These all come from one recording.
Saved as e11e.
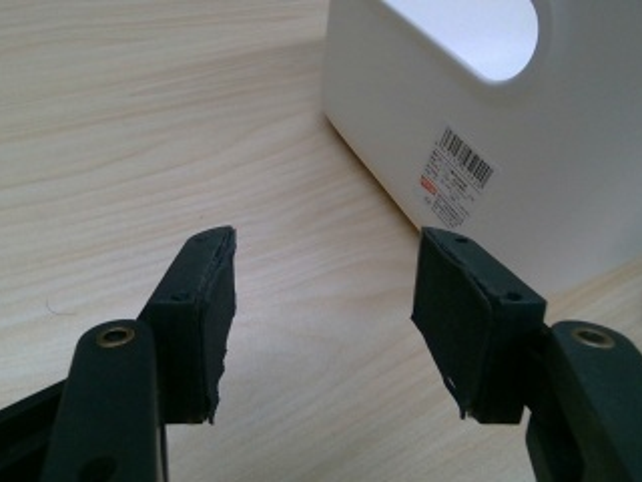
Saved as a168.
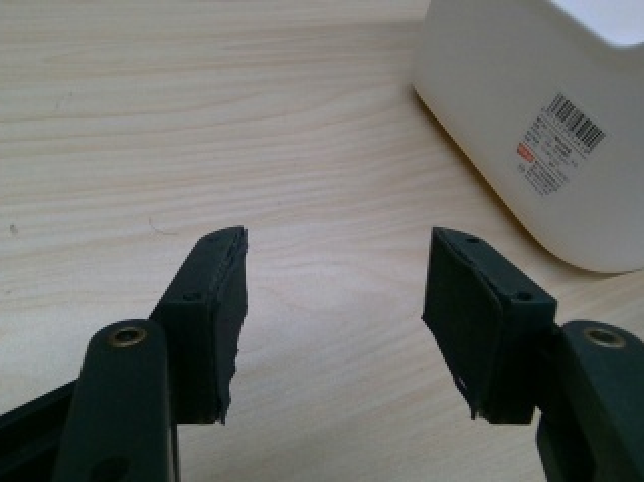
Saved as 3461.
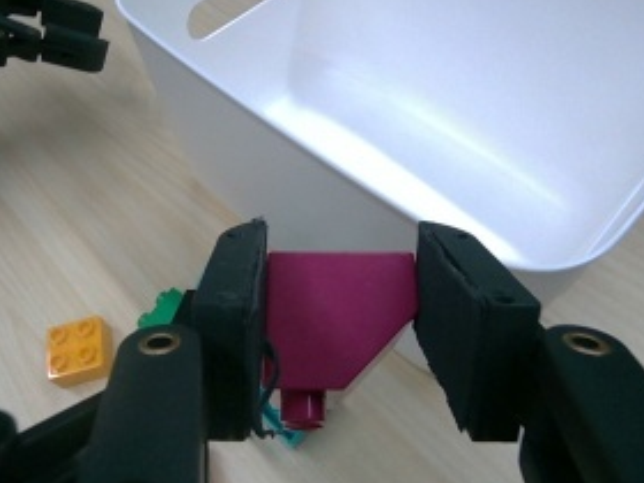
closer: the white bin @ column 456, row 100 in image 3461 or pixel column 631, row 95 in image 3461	Pixel column 631, row 95 in image 3461.
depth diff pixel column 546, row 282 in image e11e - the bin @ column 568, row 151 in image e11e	1.7 inches.
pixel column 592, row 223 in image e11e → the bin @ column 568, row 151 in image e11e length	1.3 inches.
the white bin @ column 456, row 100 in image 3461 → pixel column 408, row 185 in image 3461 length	2.8 inches.
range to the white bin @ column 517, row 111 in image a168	7.3 inches.
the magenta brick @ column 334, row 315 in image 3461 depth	3.9 inches.
